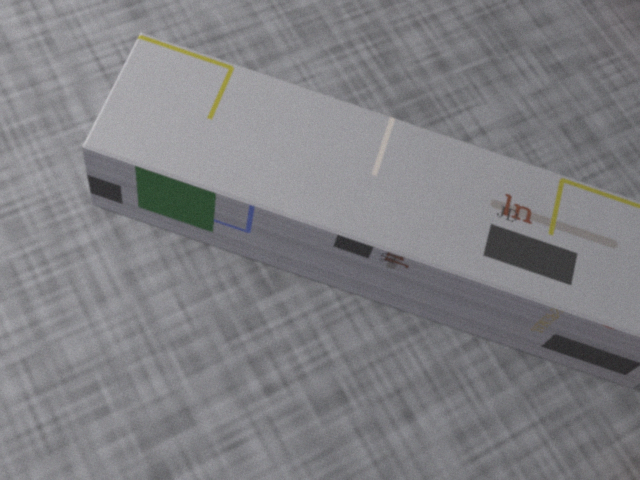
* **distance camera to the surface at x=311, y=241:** 27.3 cm.
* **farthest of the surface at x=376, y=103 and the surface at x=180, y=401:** The surface at x=376, y=103.
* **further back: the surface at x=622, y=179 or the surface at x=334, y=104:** The surface at x=622, y=179.
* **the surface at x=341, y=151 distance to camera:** 27.6 cm.
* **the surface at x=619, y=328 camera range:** 26.4 cm.
